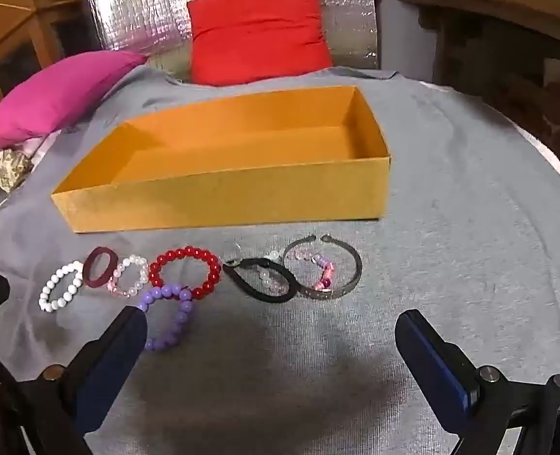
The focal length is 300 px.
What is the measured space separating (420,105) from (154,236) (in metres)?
0.43

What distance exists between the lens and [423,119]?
0.39 meters

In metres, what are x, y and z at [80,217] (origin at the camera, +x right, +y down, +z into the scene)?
(-0.232, -0.011, 0.293)

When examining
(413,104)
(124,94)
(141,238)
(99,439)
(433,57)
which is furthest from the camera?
(433,57)

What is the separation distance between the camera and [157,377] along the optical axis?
180 millimetres

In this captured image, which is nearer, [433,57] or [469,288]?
[469,288]

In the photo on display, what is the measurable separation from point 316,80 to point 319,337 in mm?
585

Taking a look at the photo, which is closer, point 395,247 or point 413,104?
point 395,247

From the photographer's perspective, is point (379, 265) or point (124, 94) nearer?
point (379, 265)

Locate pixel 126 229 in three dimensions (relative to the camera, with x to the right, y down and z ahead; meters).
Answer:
(-0.167, 0.003, 0.296)

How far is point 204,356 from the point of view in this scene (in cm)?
19.0

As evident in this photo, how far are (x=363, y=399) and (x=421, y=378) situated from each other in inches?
3.54

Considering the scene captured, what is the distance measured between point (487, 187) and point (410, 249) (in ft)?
0.46

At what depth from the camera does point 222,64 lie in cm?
72.9

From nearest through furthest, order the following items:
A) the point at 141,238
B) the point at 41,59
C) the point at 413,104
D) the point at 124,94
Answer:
1. the point at 141,238
2. the point at 413,104
3. the point at 124,94
4. the point at 41,59

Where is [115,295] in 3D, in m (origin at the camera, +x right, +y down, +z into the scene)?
(-0.148, 0.063, 0.238)

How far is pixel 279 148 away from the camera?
37.2 centimetres

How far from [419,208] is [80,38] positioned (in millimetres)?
1244

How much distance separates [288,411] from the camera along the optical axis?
15.7 cm

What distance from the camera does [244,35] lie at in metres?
0.72

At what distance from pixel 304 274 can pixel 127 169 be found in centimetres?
33.5

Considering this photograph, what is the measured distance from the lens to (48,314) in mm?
228

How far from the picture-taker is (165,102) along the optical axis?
58.7cm
